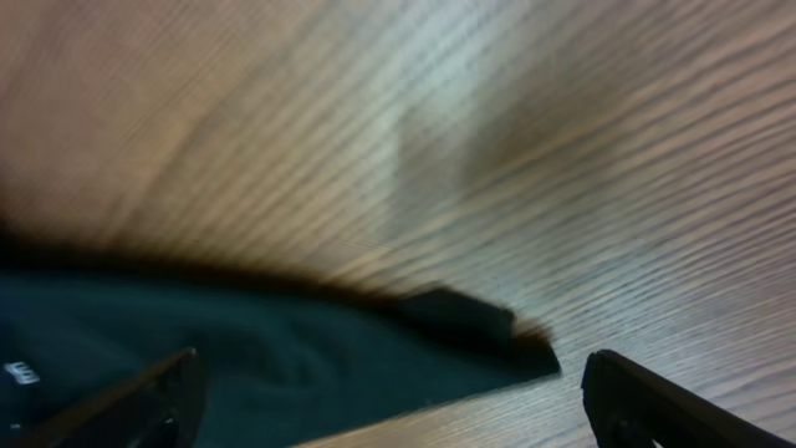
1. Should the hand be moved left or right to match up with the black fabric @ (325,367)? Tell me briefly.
Left, I think.
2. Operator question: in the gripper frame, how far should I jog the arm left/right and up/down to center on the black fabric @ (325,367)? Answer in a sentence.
It's 4.7 centimetres to the left and 12.8 centimetres down.
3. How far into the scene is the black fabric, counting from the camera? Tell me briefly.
Roughly 26.8 centimetres.
